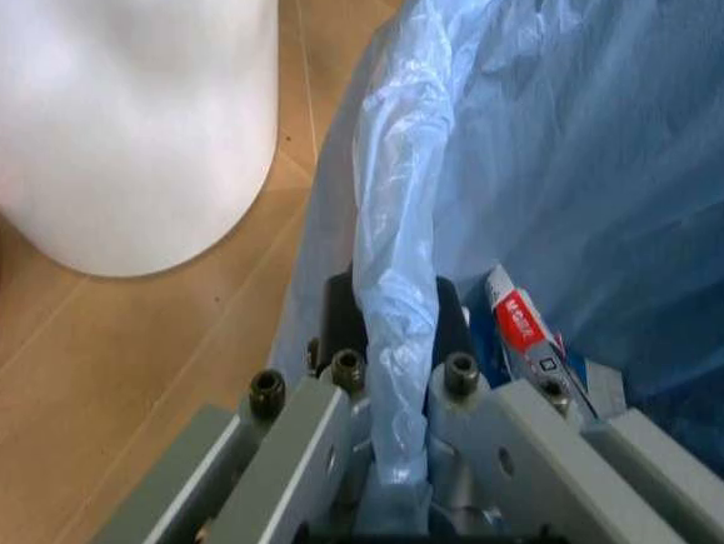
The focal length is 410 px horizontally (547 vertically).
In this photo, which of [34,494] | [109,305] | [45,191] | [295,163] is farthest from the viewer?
[295,163]

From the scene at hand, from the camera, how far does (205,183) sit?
0.396 metres

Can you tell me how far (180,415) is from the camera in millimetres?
416

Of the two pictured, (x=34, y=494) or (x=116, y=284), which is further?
(x=116, y=284)

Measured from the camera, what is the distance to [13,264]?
44.0 centimetres

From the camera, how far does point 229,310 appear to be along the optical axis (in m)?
0.459

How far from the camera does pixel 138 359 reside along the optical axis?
1.403ft

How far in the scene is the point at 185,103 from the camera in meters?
0.316

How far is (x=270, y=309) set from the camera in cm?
46.6

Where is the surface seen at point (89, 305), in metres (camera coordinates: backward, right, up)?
(-0.438, -0.303, -0.028)

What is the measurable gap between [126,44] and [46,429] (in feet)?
1.024

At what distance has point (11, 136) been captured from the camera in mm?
282

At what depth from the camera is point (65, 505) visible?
1.233 feet

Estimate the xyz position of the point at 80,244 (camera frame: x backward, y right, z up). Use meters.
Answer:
(-0.394, -0.281, 0.021)

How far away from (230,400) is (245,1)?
0.952 ft

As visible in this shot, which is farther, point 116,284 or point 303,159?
point 303,159

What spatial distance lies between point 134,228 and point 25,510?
0.728 feet

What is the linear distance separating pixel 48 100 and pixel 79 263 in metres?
0.203

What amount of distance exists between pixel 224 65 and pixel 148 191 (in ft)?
0.370

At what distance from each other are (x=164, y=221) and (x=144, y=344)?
0.111 meters

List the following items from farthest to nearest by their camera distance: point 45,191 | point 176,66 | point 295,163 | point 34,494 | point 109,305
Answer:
point 295,163
point 109,305
point 34,494
point 45,191
point 176,66

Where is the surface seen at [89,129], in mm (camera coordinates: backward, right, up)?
(-289, -201, 79)

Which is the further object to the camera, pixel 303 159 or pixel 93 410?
pixel 303 159
